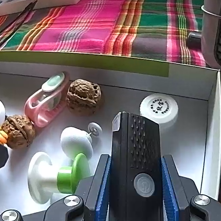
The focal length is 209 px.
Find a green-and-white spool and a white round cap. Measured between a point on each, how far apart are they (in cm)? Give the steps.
Green-and-white spool: pixel (57, 179), depth ≈ 10.9 cm
White round cap: pixel (158, 108), depth ≈ 14.2 cm
Offset across the image ≈ 7.3 cm
Depth offset = 14.2 - 10.9 = 3.3 cm
Total distance = sqrt(offset across the image^2 + depth offset^2) = sqrt(7.3^2 + 3.3^2) = 8.0 cm
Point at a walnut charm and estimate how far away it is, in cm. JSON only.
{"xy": [18, 130], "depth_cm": 13.6}
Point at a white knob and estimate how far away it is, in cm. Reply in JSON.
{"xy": [75, 140], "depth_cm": 12.6}
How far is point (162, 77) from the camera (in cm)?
15.8
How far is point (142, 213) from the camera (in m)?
0.091
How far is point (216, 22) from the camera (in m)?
0.142
